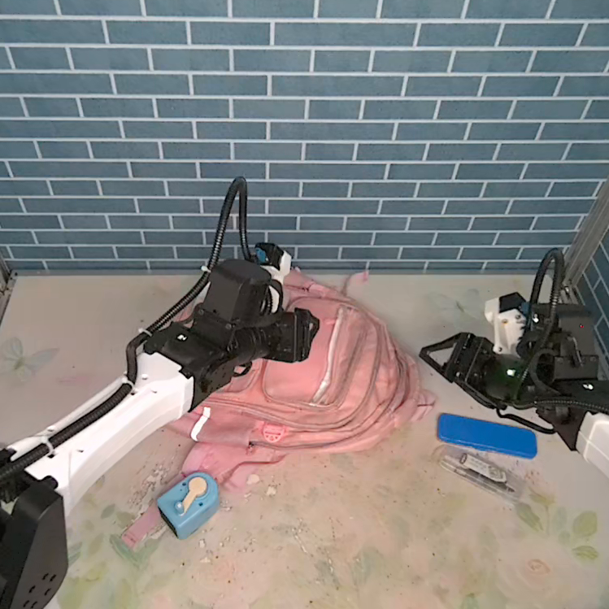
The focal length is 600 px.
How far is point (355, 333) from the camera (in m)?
1.00
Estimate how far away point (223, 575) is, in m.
0.86
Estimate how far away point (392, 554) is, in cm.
87.7
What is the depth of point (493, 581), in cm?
85.2
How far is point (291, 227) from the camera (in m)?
1.19
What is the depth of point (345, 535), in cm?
89.4
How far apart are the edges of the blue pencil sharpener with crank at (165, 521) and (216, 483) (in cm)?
8.8
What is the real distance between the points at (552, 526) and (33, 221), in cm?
105.8
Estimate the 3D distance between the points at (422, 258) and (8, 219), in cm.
84.1
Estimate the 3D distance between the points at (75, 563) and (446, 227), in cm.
89.2
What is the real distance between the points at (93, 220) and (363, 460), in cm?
67.8
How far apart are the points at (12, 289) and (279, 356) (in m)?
0.72
